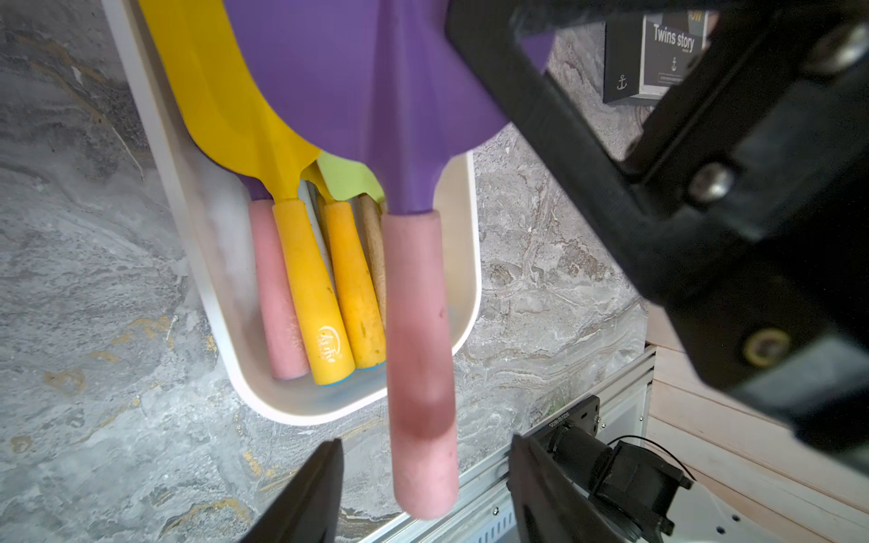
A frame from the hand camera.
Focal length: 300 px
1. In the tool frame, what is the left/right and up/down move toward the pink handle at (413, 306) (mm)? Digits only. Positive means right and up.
[-4, 44]
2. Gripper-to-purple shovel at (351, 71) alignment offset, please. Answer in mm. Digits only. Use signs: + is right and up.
[-15, 95]
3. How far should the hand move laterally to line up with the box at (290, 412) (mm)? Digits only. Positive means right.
-73
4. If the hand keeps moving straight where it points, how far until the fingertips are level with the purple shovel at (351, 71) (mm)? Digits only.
12
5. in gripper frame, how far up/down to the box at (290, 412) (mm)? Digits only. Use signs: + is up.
-47
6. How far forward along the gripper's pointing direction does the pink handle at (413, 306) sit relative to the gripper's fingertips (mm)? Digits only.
8
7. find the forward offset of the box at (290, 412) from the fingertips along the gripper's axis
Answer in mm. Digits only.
53
